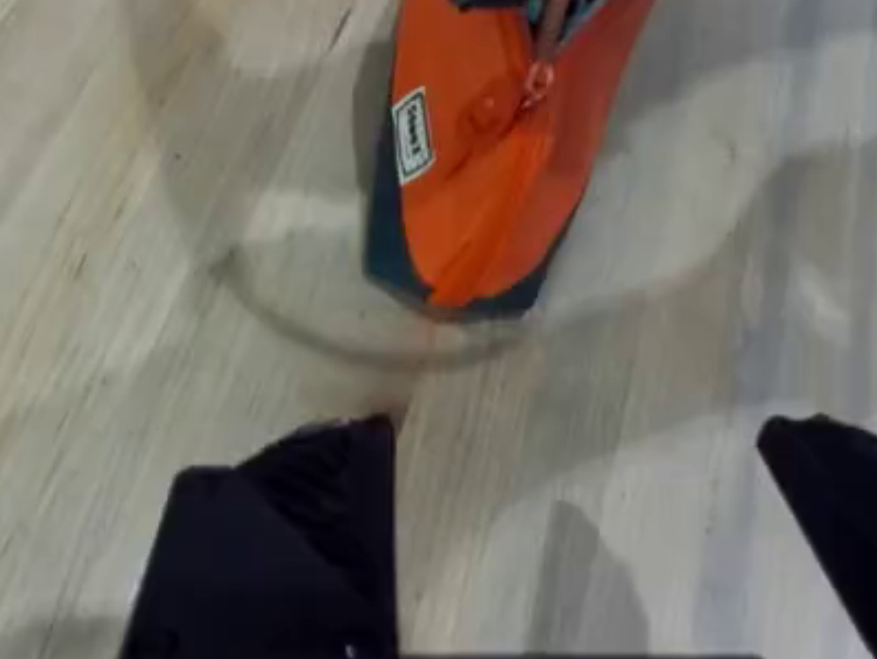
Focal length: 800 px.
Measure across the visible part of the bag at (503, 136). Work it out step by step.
Real size ≈ 9.1 cm
Opposite edges: (387, 119), (599, 151)
Size in the image = sqrt((599 - 387)^2 + (151 - 119)^2) = 214 px
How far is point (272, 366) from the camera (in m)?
0.327
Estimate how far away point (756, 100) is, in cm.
43.3
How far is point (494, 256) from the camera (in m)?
0.302
